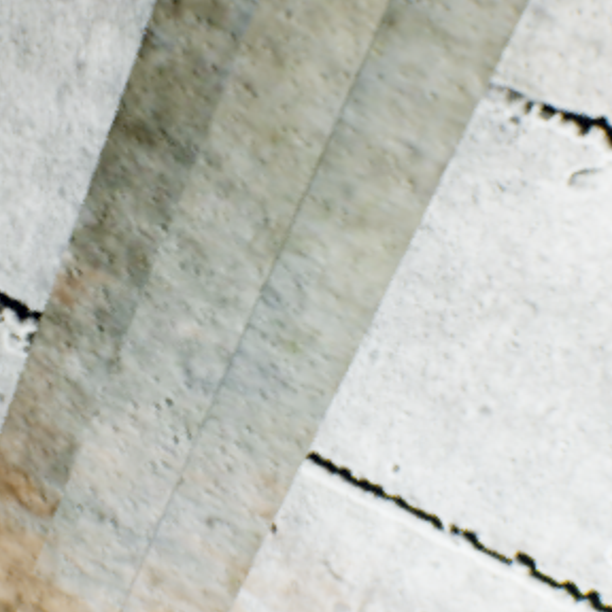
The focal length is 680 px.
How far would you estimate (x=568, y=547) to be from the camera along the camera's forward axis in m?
0.60

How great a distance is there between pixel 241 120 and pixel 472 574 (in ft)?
1.38

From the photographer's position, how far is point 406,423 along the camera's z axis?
597 millimetres

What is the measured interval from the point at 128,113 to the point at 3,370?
286 mm

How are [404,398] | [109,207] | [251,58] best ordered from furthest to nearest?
[404,398]
[109,207]
[251,58]

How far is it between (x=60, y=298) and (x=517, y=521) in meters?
0.42

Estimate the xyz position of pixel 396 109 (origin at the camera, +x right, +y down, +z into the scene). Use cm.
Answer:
(6, -15, 52)

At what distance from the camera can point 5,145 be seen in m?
0.59

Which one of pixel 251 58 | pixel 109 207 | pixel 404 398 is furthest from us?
pixel 404 398

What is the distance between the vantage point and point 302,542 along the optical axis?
0.63 meters

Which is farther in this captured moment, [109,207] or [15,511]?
[15,511]

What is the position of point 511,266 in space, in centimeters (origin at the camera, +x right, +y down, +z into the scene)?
(15, -3, 57)

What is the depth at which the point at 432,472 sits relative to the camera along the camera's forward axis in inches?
23.7

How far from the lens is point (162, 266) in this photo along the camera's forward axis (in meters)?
0.53

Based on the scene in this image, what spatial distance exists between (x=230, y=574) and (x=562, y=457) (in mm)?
288

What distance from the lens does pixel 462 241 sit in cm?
57

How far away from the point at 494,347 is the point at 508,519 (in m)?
0.14

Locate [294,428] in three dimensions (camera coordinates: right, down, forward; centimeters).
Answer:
(-1, 10, 57)

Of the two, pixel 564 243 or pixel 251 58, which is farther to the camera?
pixel 564 243

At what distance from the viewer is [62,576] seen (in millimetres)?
592

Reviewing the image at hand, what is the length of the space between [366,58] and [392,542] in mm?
401

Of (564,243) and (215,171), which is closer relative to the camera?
(215,171)

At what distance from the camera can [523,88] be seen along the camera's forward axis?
0.54 metres
